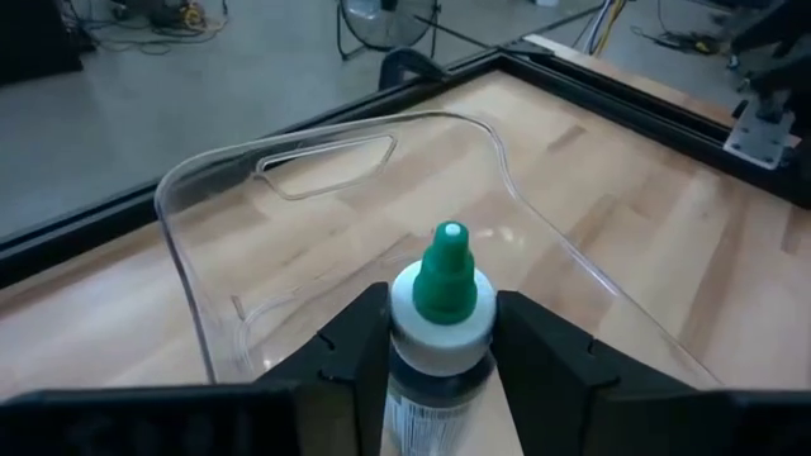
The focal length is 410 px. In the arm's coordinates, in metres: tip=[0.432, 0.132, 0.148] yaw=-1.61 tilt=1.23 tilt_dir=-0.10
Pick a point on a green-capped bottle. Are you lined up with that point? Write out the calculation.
Green-capped bottle: at (441, 332)
Going straight down, the gripper lands at: (446, 303)
Offset right in the image ≈ -0.003 m
Offset up in the image ≈ -0.011 m
Image right, in the arm's axes = (cos(yaw), sin(yaw)) = (cos(-1.61), sin(-1.61)) = (-0.039, -0.999)
Image up, in the arm's axes = (-sin(yaw), cos(yaw)) = (0.999, -0.039)
Move = offset right × image right + offset up × image up = -0.003 × (-0.039, -0.999) + (-0.011) × (0.999, -0.039) = (-0.011, 0.003) m
Goal = tip + move = (0.432, 0.132) + (-0.011, 0.003) = (0.421, 0.135) m
Length of the move = √((-0.011)² + 0.003²) = 0.011 m
Lined up (within 0.02 m)? 0.011 < 0.02, so yes
